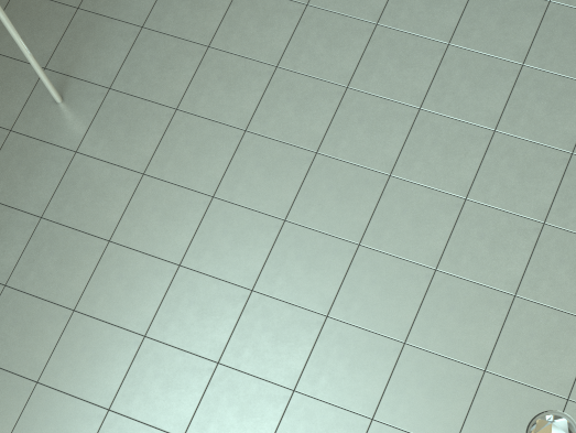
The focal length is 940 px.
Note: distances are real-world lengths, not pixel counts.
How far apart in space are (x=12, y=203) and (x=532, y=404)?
90.4 inches

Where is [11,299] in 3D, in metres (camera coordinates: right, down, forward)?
(-1.11, 0.34, 3.93)

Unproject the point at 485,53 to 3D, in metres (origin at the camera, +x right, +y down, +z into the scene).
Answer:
(0.82, -0.65, 4.09)

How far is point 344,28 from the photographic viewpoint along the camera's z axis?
4.28 meters

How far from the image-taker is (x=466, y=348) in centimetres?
347

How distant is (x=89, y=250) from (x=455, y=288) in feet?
4.89

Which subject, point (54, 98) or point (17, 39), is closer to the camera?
point (17, 39)

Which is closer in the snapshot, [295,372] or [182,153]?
[295,372]

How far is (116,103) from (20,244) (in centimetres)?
73

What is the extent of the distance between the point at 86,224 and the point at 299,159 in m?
0.91

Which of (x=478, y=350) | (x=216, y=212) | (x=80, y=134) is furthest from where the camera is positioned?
(x=80, y=134)

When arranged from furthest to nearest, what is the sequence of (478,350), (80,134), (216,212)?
(80,134) → (216,212) → (478,350)

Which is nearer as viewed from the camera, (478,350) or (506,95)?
(478,350)

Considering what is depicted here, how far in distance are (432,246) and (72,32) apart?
75.0 inches

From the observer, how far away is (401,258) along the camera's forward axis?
12.1 feet

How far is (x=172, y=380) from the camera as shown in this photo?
3.62m

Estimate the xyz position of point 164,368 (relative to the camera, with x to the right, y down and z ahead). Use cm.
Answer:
(-48, 58, 365)

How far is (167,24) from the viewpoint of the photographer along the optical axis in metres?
4.45

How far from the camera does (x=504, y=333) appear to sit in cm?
347

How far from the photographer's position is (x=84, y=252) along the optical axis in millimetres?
3972

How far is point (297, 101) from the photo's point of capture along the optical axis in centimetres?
414

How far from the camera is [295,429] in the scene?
11.3 ft

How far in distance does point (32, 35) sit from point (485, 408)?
2.61 m
